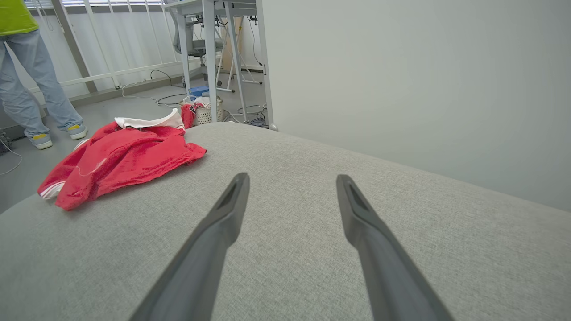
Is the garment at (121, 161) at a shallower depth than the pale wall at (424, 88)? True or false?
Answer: True
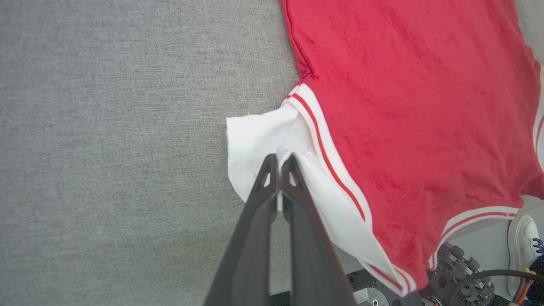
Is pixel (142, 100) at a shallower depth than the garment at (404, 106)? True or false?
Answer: True
